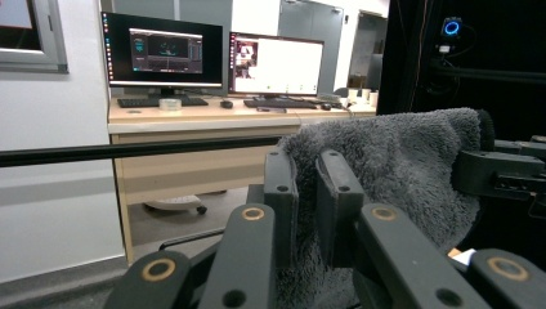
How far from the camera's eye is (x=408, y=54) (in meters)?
1.375

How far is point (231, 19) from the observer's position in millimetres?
1818

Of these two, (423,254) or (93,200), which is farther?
(93,200)

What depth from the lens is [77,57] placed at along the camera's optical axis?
3.297ft

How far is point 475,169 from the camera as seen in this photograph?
15.2cm

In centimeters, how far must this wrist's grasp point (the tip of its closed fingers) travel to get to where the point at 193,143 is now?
93.8

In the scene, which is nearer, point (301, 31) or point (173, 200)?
point (173, 200)

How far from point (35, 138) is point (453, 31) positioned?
71.84 inches

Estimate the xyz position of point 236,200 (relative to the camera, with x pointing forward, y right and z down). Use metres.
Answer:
(2.060, -0.273, 0.335)

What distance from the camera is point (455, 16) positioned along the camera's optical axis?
132.0 centimetres

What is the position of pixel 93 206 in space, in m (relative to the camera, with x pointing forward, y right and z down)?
(1.187, -0.770, 0.222)

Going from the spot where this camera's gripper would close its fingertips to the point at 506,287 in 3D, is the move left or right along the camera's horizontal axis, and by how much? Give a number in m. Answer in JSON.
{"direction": "right", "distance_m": 0.032}

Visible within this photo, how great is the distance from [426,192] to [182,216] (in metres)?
1.814

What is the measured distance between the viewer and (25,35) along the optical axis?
91.2cm

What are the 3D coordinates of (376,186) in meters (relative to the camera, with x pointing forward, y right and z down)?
(0.146, 0.054, 0.016)

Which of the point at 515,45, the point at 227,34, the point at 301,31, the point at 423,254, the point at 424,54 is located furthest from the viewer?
the point at 301,31

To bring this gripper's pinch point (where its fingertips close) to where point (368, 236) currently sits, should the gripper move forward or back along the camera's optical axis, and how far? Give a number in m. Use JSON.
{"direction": "back", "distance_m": 0.048}

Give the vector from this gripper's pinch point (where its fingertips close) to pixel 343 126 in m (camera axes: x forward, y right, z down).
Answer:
(0.020, 0.024, -0.021)

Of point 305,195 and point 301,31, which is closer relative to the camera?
point 305,195

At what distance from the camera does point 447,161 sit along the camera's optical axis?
158 millimetres

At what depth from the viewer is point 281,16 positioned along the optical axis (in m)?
4.657

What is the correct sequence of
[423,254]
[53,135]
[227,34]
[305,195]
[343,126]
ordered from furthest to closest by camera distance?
[227,34] → [53,135] → [343,126] → [305,195] → [423,254]

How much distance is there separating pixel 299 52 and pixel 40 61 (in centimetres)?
132.3

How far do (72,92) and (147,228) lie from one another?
3.008ft

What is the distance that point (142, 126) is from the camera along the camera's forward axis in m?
1.171

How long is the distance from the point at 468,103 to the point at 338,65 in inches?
179.96

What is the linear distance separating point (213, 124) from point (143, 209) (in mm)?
932
